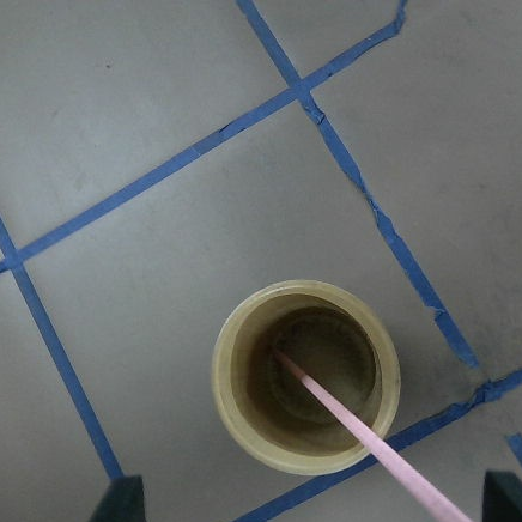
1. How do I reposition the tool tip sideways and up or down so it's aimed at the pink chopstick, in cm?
Right by 4.4 cm, then down by 1.5 cm.
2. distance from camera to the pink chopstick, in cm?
About 18.0 cm.
